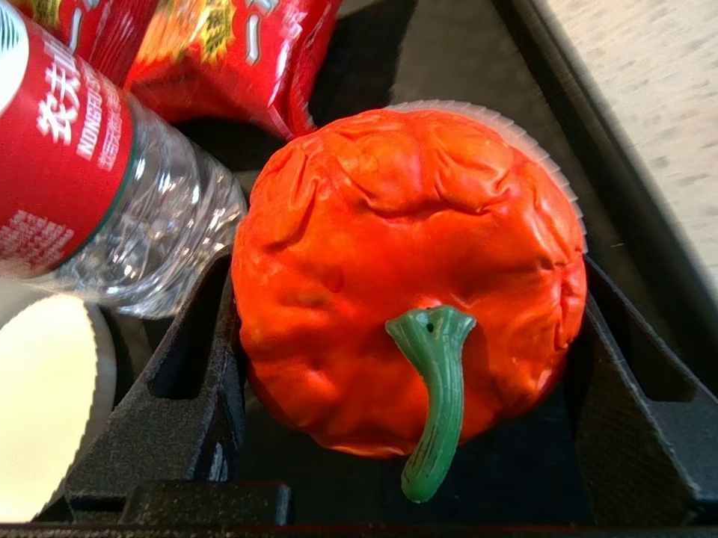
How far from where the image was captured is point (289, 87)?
0.192 metres

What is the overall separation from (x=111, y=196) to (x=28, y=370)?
141 millimetres

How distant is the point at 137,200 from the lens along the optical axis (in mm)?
156

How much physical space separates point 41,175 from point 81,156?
0.012 metres

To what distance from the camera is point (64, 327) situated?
0.763 feet

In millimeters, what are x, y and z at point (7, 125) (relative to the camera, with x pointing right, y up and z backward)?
(-88, 36, -119)

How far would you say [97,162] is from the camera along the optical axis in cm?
14.1

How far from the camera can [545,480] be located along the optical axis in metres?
0.142

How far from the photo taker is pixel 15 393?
0.231m

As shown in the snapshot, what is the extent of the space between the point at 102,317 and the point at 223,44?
13.3 cm

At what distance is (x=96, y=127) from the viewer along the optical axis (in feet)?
0.459

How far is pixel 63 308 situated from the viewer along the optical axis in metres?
0.237

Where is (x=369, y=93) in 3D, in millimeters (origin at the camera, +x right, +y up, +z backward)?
(4, 77, -211)

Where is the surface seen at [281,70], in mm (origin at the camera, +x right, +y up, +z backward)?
(-30, 77, -186)

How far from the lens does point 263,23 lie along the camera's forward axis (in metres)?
0.185
